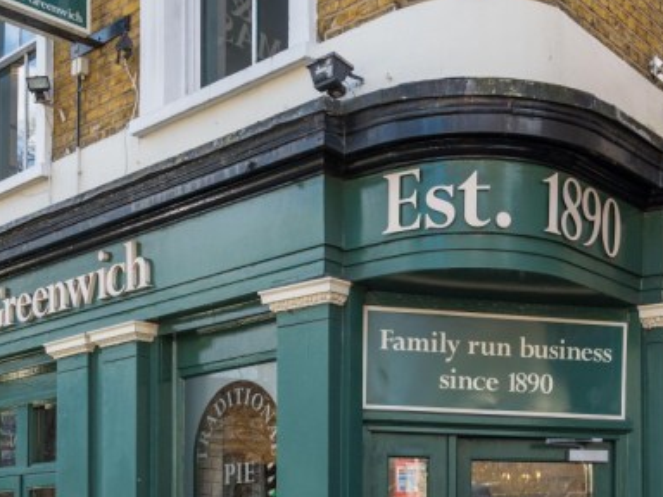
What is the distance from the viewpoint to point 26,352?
967 cm

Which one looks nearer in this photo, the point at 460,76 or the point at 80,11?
the point at 460,76

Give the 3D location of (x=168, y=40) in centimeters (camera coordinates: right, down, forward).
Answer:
(-104, -132, 872)

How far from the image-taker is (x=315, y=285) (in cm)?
711

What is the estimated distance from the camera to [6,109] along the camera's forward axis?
10819mm

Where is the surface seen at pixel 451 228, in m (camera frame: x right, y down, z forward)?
(0.62, -0.10, 6.88)

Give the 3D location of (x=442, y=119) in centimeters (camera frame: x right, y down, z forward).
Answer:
(57, -65, 685)

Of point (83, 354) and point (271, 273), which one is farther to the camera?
point (83, 354)

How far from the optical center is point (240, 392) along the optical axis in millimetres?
7990

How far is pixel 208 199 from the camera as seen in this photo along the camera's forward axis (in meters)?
7.87

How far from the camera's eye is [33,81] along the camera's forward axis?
9.66m

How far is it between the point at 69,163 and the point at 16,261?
0.81 meters

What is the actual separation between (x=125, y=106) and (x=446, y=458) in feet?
11.1

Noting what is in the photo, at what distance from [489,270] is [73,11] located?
147 inches

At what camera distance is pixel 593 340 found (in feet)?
24.8

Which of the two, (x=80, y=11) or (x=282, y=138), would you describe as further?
(x=80, y=11)

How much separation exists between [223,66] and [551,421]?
3131 millimetres

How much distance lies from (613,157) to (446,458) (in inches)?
73.1

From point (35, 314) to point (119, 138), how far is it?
142 centimetres

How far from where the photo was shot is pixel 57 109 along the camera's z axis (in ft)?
32.0

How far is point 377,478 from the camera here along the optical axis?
7.15 m
